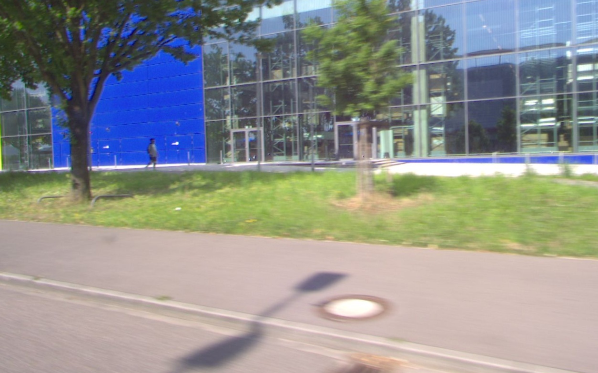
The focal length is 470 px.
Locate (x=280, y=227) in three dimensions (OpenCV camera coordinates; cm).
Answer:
(-32, 72, 867)

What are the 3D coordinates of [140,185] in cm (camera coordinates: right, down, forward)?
(-576, -6, 1784)

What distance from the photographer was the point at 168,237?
28.7 ft

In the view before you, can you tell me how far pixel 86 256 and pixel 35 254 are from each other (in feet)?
3.15

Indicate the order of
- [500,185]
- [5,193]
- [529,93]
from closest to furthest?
[500,185] → [5,193] → [529,93]

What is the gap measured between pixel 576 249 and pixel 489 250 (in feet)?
3.72

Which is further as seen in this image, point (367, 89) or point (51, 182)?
point (51, 182)

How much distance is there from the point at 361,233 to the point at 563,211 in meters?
3.96

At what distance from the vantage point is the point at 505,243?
21.2 feet

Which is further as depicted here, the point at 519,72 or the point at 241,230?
the point at 519,72

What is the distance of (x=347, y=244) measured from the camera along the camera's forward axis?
24.2ft

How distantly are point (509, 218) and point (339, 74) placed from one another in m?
4.43

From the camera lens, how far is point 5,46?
1673 cm

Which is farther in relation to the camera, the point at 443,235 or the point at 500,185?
the point at 500,185

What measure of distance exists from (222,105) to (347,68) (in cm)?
4359

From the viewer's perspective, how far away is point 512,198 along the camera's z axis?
31.6 ft

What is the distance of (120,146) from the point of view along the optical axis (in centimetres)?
3845

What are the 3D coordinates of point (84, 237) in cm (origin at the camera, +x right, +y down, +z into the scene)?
(-403, 91, 935)

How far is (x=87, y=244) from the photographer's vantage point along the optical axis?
27.9 ft

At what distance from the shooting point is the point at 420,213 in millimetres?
8904

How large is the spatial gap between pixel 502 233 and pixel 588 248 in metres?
1.33

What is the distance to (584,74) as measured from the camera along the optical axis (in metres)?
21.7

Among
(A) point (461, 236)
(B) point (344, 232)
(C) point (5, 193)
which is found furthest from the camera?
(C) point (5, 193)
